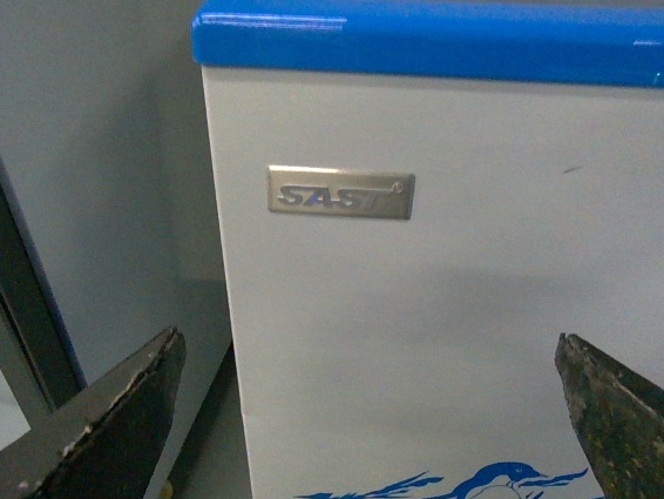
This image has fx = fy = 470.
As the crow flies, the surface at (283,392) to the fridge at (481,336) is 13.3 cm.
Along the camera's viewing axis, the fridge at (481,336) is 27.0 cm out.
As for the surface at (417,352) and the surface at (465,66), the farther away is the surface at (417,352).
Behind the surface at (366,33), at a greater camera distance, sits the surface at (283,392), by 12.1 cm.
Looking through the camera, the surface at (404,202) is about 23.2 cm away.
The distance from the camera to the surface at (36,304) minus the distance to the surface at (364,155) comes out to 19.5 cm.
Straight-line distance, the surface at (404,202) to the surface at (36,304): 35.9 cm.
